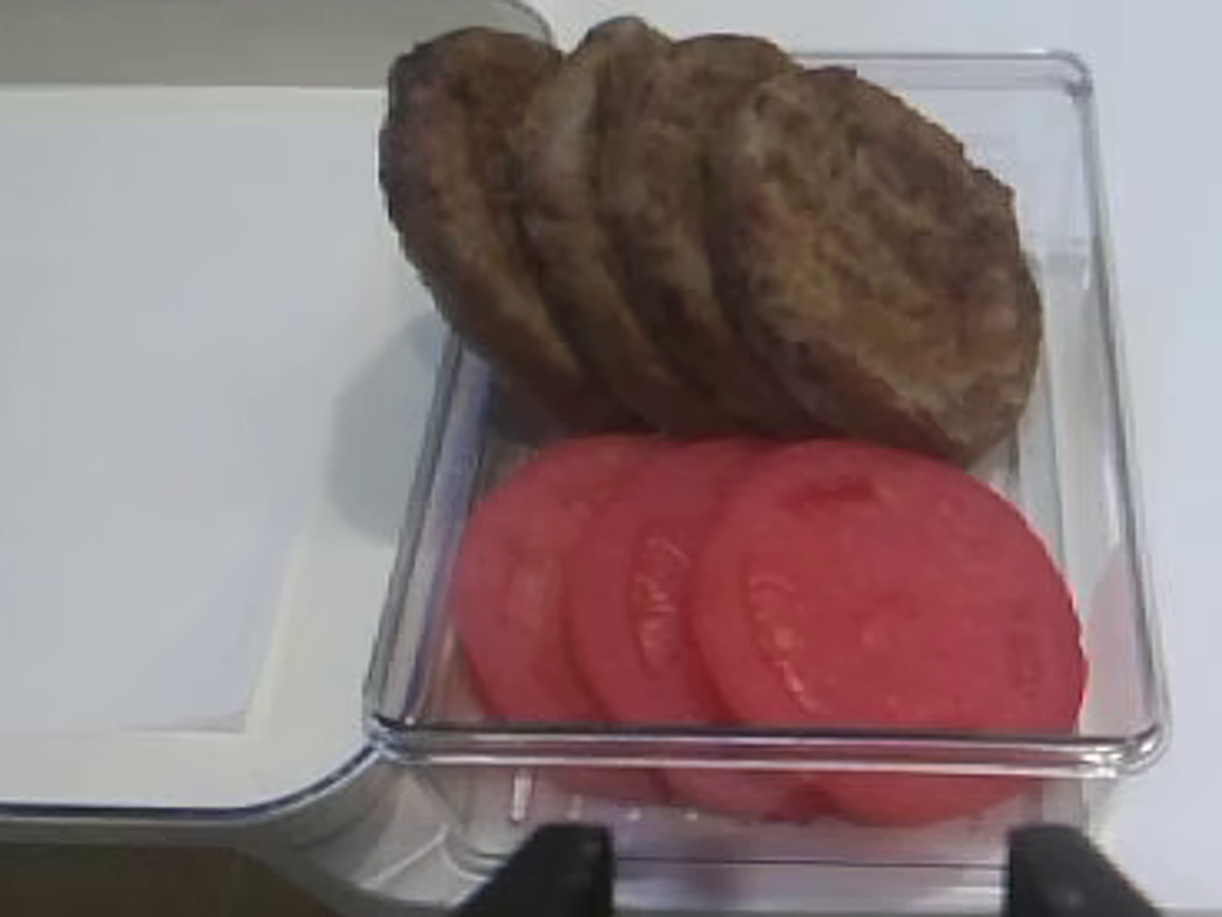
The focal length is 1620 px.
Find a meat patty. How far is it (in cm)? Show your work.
Location: (874, 277)
Opposite edges: (732, 124), (1019, 411)
Size in the image = √((1019 − 732)² + (411 − 124)²) = 406 px
Physical size ≈ 8.6 cm
Distance from the camera = focal length × physical size / size in the image = 1620 × 8.6 / 406 = 34.3 cm
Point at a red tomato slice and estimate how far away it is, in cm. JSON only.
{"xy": [874, 593], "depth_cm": 31.3}
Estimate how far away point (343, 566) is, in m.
0.35
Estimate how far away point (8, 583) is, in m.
0.34
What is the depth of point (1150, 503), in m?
0.36
